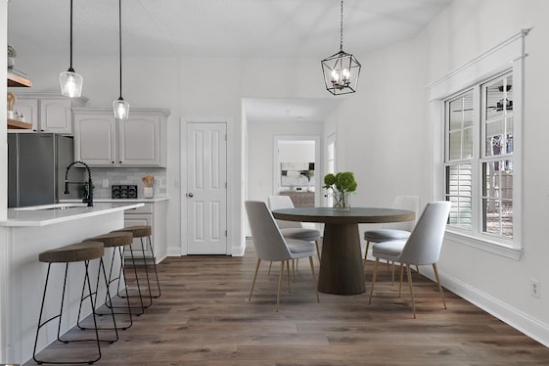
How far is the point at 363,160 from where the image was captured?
5.21 m

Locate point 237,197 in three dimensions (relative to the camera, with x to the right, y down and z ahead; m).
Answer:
(-0.54, 0.20, 5.39)

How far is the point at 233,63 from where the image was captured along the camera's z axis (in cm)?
533

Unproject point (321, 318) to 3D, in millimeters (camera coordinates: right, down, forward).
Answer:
(359, 1037, 2890)

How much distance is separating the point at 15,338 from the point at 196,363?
3.42ft

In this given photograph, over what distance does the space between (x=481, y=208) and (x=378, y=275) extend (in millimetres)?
1360

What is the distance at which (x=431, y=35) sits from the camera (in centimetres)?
420

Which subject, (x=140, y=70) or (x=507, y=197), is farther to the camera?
(x=140, y=70)

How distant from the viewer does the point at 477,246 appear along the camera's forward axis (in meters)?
3.31

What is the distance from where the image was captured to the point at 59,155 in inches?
179

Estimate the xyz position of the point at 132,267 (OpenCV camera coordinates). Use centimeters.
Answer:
(-178, 106, 469)

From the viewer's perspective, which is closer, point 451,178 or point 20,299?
point 20,299

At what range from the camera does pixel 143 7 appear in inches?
148

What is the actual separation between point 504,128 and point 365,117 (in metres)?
2.23

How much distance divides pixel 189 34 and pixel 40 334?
3495 mm

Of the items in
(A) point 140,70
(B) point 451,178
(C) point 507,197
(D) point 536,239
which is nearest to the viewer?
(D) point 536,239

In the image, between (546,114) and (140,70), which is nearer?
(546,114)

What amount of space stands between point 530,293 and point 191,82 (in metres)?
4.58

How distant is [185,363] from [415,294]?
7.53ft

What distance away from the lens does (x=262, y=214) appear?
9.82 feet

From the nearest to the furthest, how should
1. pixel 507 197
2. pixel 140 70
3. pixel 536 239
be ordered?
1. pixel 536 239
2. pixel 507 197
3. pixel 140 70

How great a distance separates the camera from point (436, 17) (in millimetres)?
4021

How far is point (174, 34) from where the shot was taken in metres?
4.48
